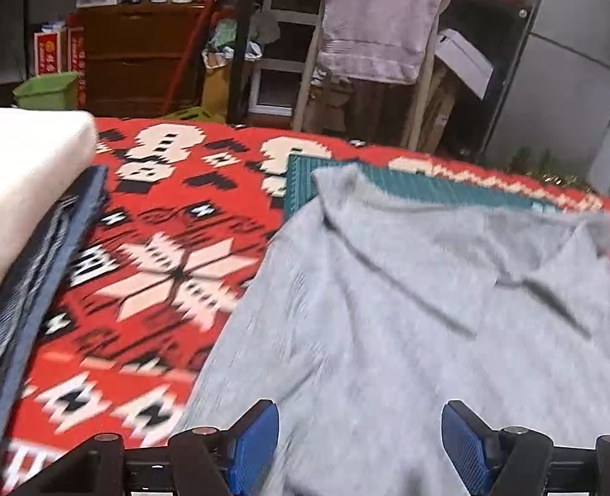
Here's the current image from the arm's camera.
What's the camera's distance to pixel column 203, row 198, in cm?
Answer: around 34.7 cm
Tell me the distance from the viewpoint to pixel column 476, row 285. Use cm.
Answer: around 29.9 cm
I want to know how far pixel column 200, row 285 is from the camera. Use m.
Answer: around 0.269 m
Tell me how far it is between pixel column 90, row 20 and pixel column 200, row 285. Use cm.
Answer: around 166.0 cm
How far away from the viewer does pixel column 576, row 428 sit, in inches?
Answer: around 8.0 in
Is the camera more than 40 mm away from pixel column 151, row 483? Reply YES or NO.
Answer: YES
